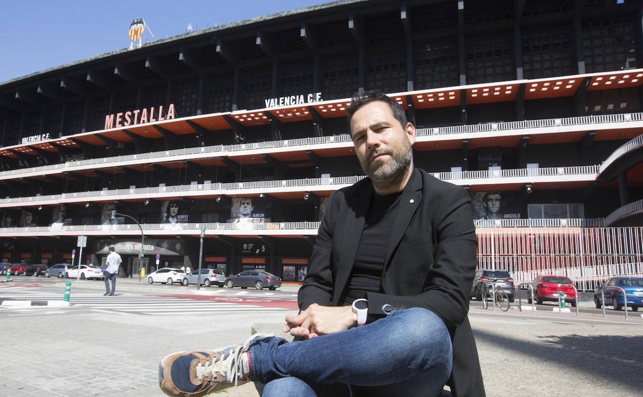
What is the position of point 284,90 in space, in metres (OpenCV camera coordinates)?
(-3.30, -9.65, 36.44)

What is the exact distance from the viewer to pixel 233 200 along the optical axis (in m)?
35.9

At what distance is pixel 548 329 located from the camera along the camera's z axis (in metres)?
7.29

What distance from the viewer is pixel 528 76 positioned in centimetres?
3006

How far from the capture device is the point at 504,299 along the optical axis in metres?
15.1

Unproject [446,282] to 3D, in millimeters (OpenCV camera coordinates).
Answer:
(538, 359, 1780)

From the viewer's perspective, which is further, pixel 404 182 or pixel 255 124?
pixel 255 124

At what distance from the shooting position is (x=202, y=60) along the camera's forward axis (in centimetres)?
3858

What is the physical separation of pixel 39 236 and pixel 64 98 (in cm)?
1563

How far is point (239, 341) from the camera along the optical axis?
6.16m

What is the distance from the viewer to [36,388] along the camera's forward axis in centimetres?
371

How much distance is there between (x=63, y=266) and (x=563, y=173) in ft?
133

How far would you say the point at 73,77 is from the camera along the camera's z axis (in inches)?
1679

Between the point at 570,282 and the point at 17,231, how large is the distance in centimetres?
5042

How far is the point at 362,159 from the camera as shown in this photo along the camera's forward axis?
2.31 metres

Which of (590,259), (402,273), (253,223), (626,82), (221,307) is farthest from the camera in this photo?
(253,223)

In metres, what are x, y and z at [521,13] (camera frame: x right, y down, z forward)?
(14.20, -13.13, 29.25)

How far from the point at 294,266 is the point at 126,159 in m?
19.4

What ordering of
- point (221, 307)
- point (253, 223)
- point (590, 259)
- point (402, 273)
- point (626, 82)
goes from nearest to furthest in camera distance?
1. point (402, 273)
2. point (221, 307)
3. point (590, 259)
4. point (626, 82)
5. point (253, 223)

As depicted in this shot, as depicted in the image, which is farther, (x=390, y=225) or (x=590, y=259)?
(x=590, y=259)

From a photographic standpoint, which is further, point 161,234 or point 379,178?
point 161,234

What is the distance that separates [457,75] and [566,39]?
7.58m

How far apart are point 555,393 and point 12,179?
190 ft
